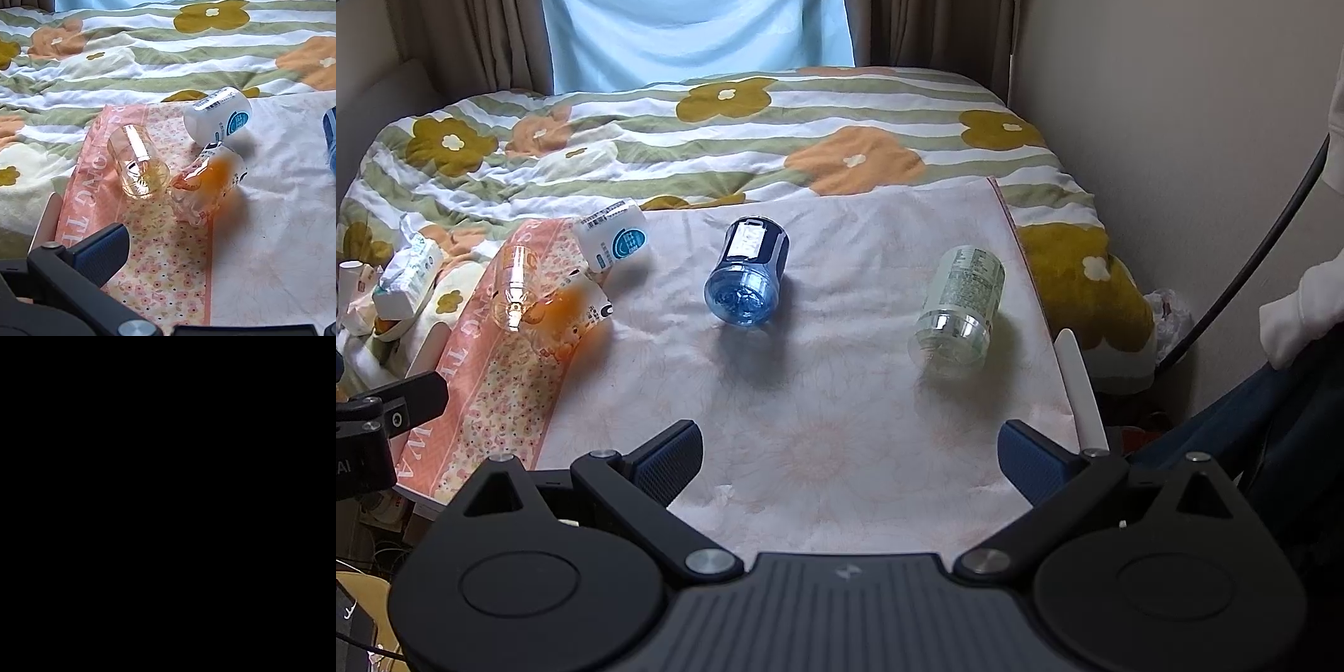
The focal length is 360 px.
Question: need distance the pink floral strip seen at (159, 243) to the quilt seen at (155, 50)
Reply in plain English.
Answer: roughly 31.5 inches

Question: how far is it the spot at (75, 126) to the spot at (324, 86)
Reply in plain English.
Answer: Somewhere around 24.9 inches.

Question: In this image, is the spot at (75, 126) over 90 inches away from the camera?
Answer: No.

Question: Are the camera and the pink floral strip seen at (159, 243) separated by more than 29 inches?
Answer: No.

Question: how much further back is the quilt seen at (155, 50) compared to the spot at (208, 132)
Reply in plain English.
Answer: Around 24.1 inches deeper.

Question: Is the spot at (324, 86) nearer the camera than the spot at (118, 6), or is it the reverse? Reply in plain English.
Answer: The spot at (324, 86), I think.

Question: distance from camera to the spot at (251, 13)? Reply in plain English.
Answer: I'd estimate 44.0 inches.

